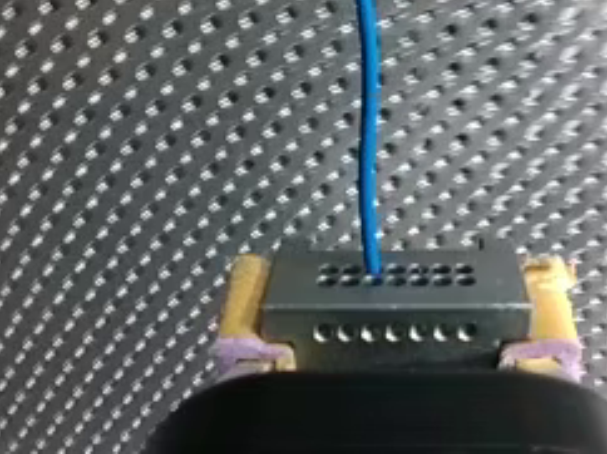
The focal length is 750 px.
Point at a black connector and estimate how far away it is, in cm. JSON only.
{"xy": [395, 302], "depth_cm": 11.3}
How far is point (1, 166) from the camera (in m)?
0.42
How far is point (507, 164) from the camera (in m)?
0.41
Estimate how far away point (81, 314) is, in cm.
46.6
